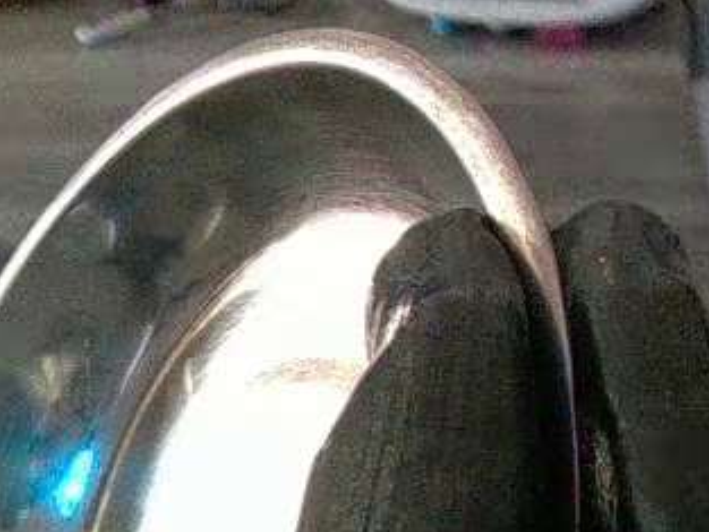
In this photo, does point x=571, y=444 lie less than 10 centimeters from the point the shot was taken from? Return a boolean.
True
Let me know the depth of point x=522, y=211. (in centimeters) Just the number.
9.2
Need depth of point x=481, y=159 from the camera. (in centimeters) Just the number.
10.0
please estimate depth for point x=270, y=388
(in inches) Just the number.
6.8
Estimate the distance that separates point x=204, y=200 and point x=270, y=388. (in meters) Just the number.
0.037
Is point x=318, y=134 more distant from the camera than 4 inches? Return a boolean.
True
